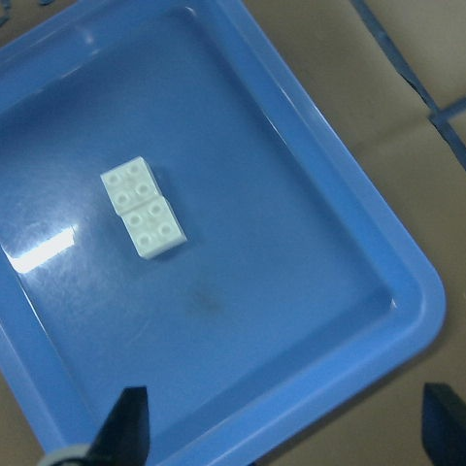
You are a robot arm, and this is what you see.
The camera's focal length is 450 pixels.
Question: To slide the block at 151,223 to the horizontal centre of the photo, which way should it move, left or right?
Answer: Right.

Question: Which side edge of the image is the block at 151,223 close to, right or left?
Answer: Left.

